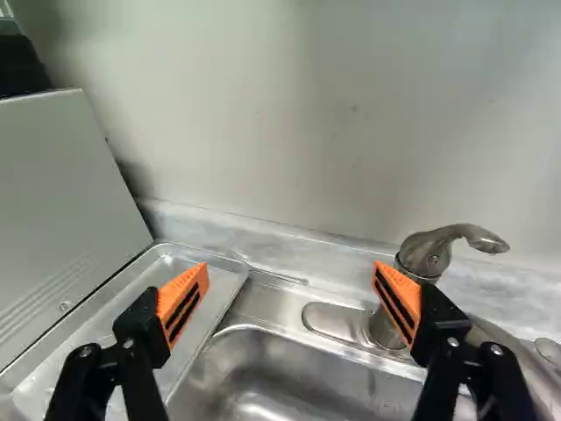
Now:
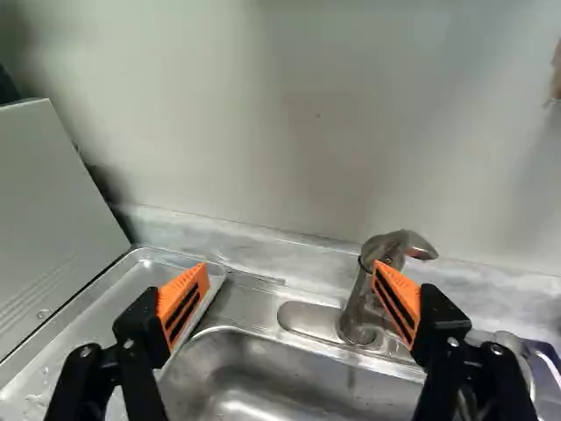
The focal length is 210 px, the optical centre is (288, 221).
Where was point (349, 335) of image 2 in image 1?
[379, 338]
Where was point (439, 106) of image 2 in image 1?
[485, 99]
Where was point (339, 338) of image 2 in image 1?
[367, 341]
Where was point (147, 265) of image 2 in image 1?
[168, 261]
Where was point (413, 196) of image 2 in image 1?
[450, 194]
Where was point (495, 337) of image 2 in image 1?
[535, 345]
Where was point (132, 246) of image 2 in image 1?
[154, 241]
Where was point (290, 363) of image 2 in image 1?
[314, 366]
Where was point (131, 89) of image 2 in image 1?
[163, 83]
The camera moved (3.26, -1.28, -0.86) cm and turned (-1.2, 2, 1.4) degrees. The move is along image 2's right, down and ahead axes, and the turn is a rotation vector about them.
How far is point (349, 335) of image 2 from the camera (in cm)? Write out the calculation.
Match in image 1: (379, 338)
Lens distortion: small
Corrected for the turn = (379, 338) rotated by (1.2, -2, -1.4) degrees = (372, 329)
Parallax in x = 372 - 349 = 23 px
Pixels from centre = 372 - 288 = 84 px
Depth = (focal length · move right - pixels from centre · move ahead) / parallax = (210 · 3.26 - 84 · (-0.86)) / 23 = (684.6 - (-72.24)) / 23 = 756.84 / 23 = 32.9 cm
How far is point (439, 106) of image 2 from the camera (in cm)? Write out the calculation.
Match in image 1: (485, 99)
Lens distortion: too large to triangulate
Depth by eye ≈ 23.5 cm
